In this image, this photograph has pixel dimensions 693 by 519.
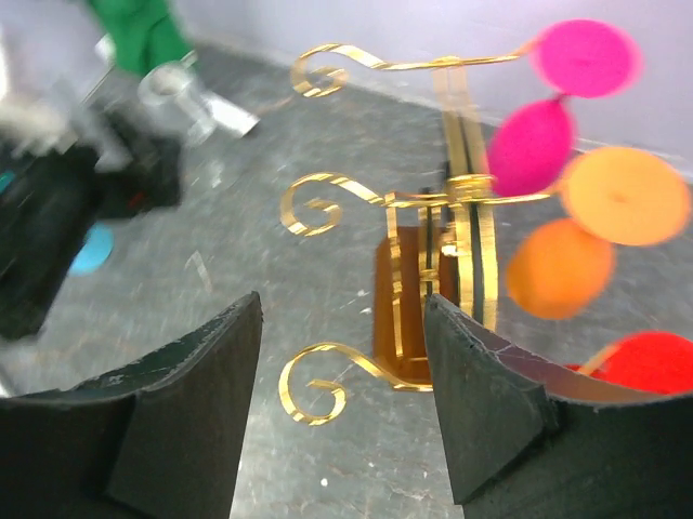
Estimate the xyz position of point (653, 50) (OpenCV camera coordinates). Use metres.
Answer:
(0.351, -0.241, 0.478)

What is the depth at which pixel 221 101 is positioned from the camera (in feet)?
2.23

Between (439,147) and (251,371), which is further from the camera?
(439,147)

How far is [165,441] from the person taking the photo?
0.07m

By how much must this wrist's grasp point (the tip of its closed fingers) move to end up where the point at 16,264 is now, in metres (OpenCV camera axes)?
(-0.197, -0.015, 0.103)

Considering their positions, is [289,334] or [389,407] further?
[289,334]

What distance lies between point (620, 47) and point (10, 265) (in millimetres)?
447

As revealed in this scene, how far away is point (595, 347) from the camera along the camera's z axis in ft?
1.65

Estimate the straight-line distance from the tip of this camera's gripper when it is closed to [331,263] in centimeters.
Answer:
42.1

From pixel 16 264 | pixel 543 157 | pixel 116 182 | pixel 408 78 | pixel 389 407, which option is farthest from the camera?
pixel 408 78

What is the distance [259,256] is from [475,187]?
37.5 cm

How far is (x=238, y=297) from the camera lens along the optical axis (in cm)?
55.8

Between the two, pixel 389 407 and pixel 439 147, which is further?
pixel 439 147

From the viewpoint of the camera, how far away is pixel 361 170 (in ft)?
2.07

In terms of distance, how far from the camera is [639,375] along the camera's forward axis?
24.4 cm

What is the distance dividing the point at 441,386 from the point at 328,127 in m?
0.60

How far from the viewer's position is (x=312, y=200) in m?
0.61

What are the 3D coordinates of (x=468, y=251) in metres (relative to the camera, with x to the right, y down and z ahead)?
(0.076, -0.006, 0.263)

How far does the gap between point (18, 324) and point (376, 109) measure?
0.56 meters

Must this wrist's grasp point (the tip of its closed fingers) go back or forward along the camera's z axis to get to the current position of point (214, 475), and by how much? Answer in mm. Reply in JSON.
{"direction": "back", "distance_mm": 53}

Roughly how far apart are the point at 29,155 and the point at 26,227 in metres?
0.06

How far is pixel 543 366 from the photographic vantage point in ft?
0.29

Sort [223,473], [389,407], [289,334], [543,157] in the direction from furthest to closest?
[289,334] → [389,407] → [543,157] → [223,473]

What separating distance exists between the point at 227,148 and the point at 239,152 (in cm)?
2.3

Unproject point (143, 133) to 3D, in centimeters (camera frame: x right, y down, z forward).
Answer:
(-15.2, -9.5, 31.4)

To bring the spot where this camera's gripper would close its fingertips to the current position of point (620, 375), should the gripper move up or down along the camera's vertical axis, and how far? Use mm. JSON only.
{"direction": "down", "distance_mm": 50}

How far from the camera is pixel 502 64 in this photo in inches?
21.98
